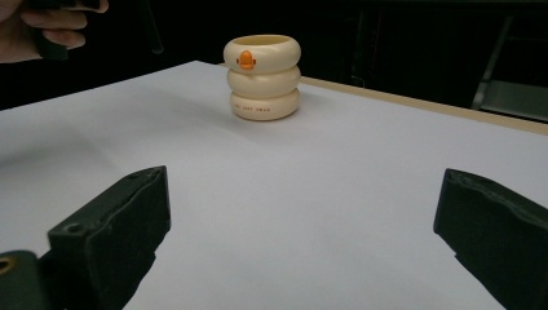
Q: Let's figure out how wide the cup at (261, 56) is. Report lengths in metres.
A: 0.098
